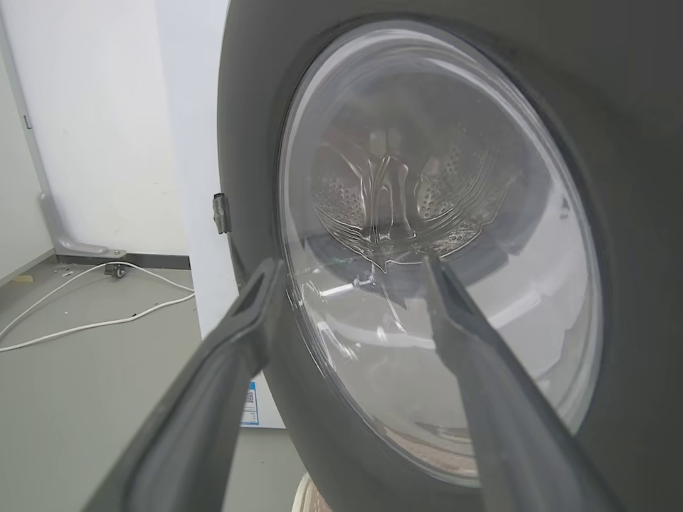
the surface at (92, 444) z distance from camera - 64 cm
range to the surface at (44, 273) - 113 cm
the surface at (35, 227) depth value - 106 cm
the surface at (37, 396) distance to camera - 73 cm
the surface at (146, 156) or the surface at (26, 412) farther away - the surface at (146, 156)
